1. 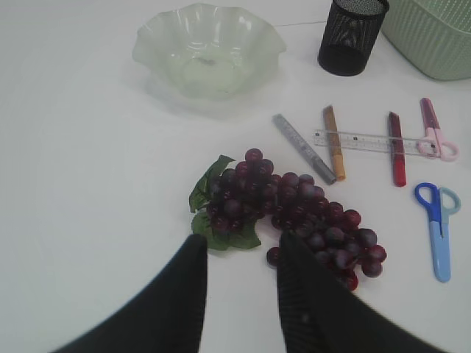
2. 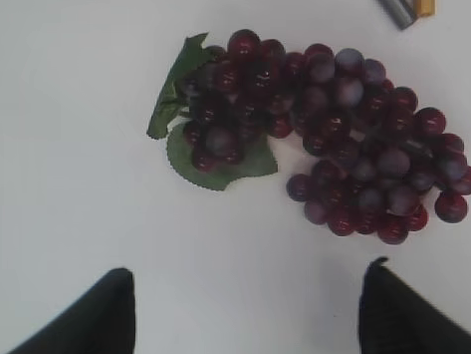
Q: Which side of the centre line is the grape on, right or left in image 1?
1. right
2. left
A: 1
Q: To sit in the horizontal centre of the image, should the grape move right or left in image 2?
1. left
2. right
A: 1
